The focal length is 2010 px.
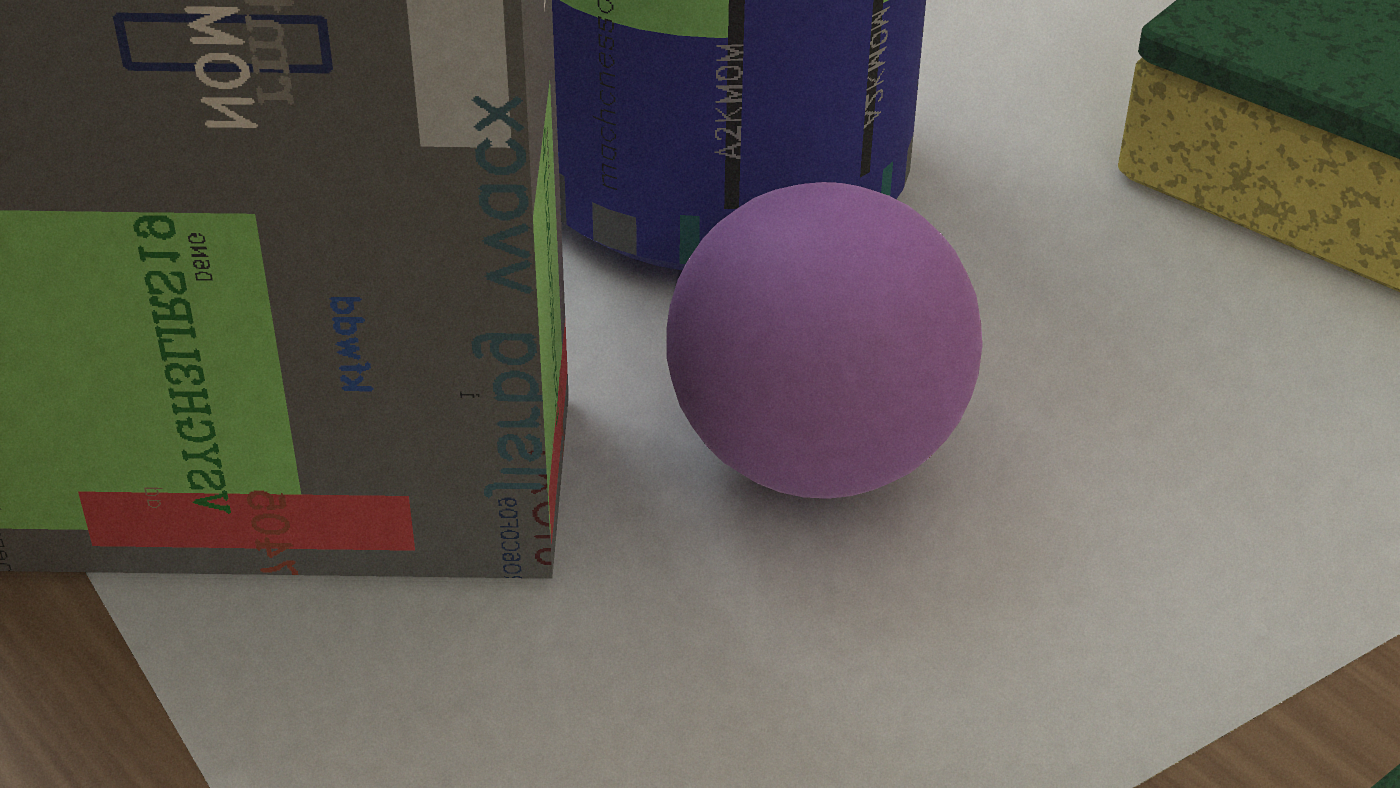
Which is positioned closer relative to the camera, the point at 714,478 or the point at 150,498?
the point at 150,498

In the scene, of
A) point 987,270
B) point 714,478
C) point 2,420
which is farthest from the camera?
point 987,270

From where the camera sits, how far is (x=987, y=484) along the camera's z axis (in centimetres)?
30.1

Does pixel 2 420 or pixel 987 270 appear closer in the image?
pixel 2 420

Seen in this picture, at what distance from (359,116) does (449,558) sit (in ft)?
0.240

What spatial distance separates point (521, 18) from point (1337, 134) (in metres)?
0.161

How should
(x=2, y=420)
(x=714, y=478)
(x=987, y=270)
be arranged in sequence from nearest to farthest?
(x=2, y=420)
(x=714, y=478)
(x=987, y=270)

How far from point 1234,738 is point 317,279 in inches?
5.24

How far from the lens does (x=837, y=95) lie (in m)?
0.316

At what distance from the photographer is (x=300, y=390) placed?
10.29 inches

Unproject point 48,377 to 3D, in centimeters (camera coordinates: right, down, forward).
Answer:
(-8.4, -0.2, 26.0)

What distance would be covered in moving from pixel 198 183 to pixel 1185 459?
15.3 cm

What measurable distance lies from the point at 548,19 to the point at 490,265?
0.037 metres

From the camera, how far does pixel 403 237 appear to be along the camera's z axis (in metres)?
0.245

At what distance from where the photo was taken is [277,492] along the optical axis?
0.273 m

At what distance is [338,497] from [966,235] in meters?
0.128

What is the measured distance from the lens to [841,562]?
288 millimetres

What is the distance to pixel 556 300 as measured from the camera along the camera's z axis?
28.4 centimetres

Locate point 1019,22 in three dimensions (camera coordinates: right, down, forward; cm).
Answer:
(6.4, -7.5, 40.3)

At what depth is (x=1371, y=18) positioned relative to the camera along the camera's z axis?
0.345 m

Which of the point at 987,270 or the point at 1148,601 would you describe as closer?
the point at 1148,601

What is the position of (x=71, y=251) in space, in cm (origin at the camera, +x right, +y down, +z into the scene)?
(-7.7, -1.8, 24.7)

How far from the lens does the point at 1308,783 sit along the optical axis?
0.850 feet
